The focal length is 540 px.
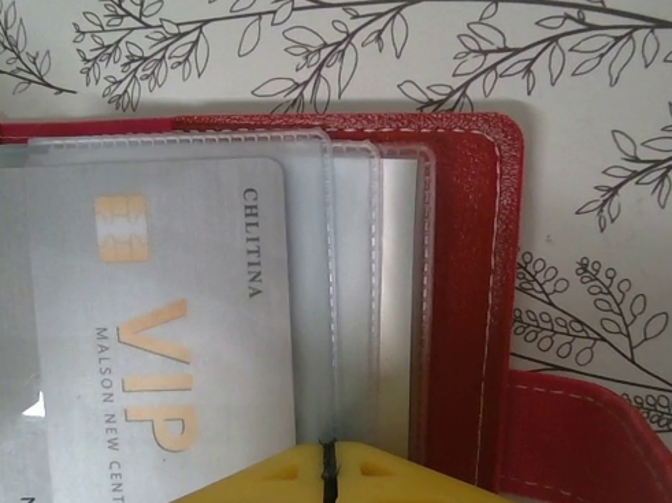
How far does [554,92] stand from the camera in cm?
8.5

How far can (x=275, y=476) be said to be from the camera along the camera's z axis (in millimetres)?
76

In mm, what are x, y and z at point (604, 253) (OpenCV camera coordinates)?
(42, 0, 85)

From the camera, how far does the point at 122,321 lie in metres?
0.087

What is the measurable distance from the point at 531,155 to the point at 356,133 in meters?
0.029

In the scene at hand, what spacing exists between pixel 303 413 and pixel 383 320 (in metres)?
0.021

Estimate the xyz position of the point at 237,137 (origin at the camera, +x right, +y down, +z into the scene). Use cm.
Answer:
(-1.6, -1.9, 8.8)

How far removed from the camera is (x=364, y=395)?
0.088 meters

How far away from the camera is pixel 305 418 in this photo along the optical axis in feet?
0.295

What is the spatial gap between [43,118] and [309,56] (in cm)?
5.7

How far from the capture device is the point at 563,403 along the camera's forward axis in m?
0.086

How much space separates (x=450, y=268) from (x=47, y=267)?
6.7 cm

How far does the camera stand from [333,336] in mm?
88

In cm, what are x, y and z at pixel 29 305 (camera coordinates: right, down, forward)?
(-5.2, 0.9, 8.9)

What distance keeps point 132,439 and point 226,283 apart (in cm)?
3.3

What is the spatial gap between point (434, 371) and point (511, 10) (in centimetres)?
5.9

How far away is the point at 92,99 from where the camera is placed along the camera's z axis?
0.342 ft

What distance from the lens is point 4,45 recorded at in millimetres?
108
